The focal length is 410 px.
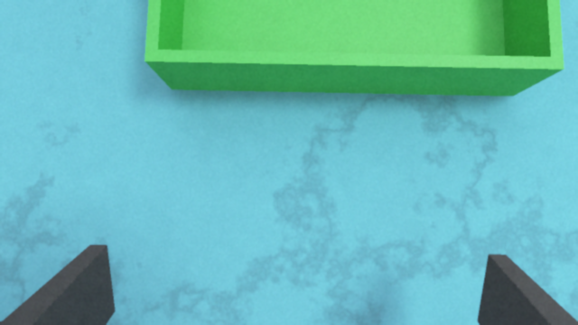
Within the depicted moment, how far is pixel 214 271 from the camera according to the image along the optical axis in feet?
0.518

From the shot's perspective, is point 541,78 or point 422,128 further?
point 422,128

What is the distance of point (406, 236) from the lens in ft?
0.523

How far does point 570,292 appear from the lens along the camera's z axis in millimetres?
157

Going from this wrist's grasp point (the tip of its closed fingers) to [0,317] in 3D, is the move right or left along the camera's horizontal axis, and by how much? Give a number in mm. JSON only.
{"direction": "left", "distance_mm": 110}

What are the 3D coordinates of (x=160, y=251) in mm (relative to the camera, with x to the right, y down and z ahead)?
(-49, 34, 159)

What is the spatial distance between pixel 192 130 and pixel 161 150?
0.015 metres

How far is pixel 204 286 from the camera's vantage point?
0.157 meters

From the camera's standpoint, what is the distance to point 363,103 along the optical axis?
16.6 cm

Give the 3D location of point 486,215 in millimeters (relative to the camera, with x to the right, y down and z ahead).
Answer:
(76, 20, 160)

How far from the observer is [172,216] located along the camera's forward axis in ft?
0.527

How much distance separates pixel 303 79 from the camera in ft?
0.496

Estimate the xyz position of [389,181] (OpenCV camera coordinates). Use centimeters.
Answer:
(3.9, 0.8, 16.2)

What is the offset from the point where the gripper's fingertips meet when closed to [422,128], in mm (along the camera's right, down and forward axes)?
(51, -48, 46)

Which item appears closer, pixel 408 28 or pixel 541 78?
pixel 541 78

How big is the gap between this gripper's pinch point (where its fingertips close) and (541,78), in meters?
0.110

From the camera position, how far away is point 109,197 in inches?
6.36

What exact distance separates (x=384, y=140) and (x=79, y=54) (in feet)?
0.420

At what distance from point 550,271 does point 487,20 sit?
101 millimetres

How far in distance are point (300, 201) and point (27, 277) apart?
0.354 feet

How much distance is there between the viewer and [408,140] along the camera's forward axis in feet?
0.538

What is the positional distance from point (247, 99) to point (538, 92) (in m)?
0.117

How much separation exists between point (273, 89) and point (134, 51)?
60mm

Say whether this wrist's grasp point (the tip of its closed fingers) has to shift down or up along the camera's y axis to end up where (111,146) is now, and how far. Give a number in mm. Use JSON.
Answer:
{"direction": "up", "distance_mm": 41}
